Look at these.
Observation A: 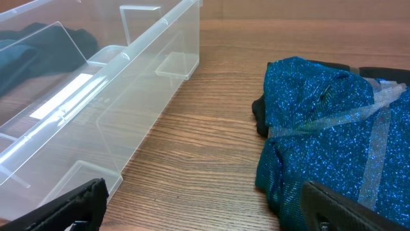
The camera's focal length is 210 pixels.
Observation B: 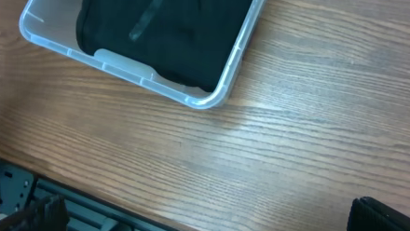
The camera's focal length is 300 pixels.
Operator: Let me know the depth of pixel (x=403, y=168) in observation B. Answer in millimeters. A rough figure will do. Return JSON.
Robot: {"estimate_mm": 384}
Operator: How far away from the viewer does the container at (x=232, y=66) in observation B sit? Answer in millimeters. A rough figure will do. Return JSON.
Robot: {"estimate_mm": 312}
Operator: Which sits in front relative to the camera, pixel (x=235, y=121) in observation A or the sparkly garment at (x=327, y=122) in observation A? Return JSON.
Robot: {"estimate": "sparkly garment at (x=327, y=122) in observation A"}
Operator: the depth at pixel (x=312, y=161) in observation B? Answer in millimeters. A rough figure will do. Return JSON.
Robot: {"estimate_mm": 407}
